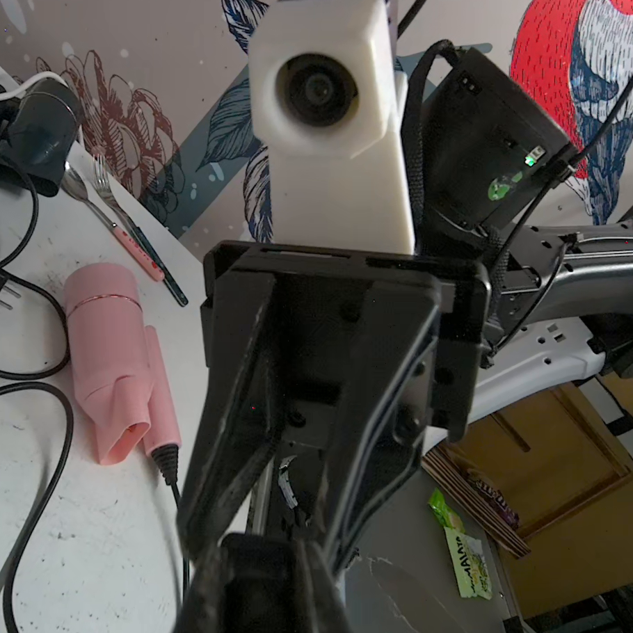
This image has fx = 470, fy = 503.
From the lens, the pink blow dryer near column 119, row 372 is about 0.37 metres away.
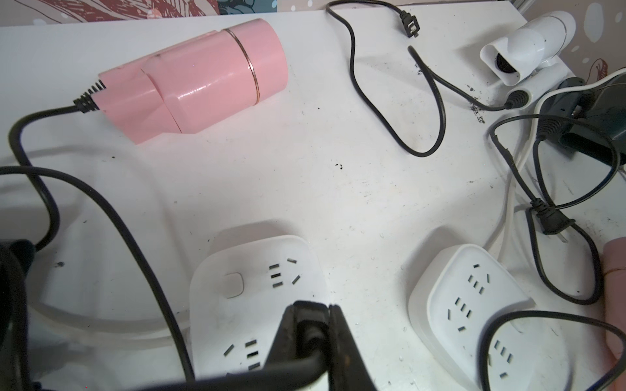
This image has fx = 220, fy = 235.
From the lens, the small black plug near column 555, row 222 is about 0.26 metres away.
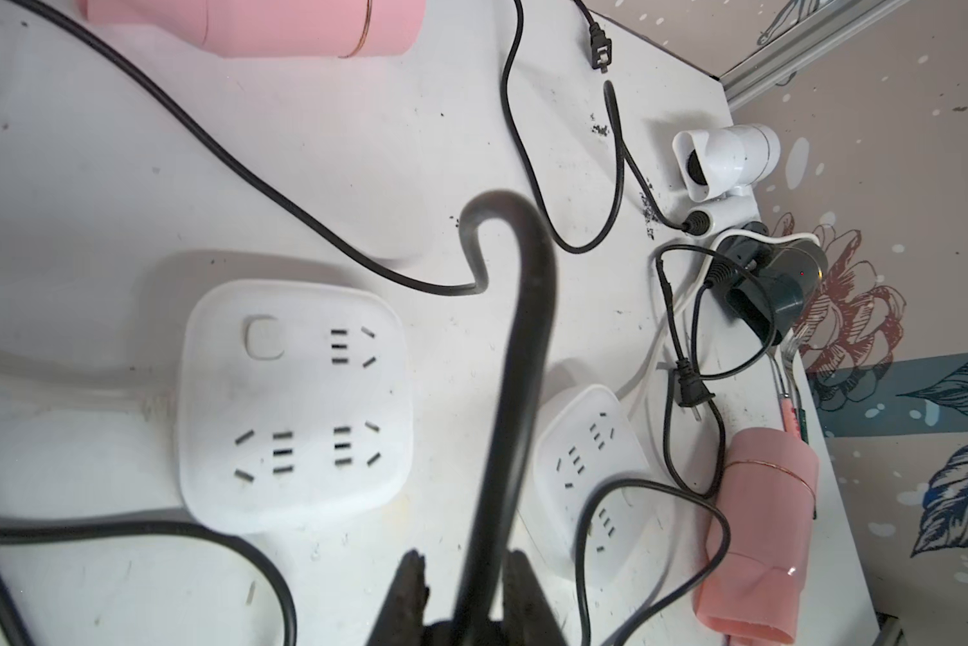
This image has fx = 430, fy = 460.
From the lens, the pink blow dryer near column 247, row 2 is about 0.20 metres away.
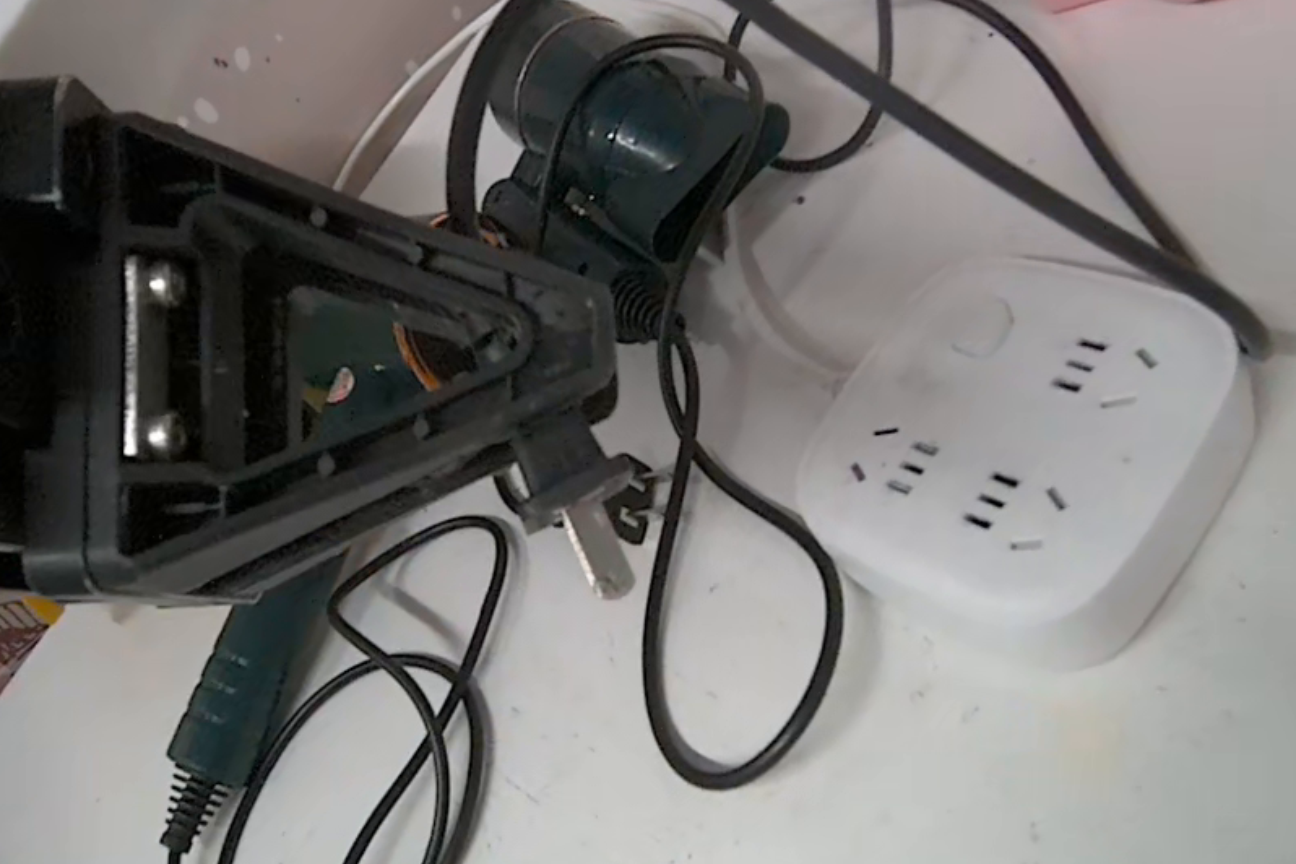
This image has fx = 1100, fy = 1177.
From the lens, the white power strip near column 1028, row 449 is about 0.28 metres away.
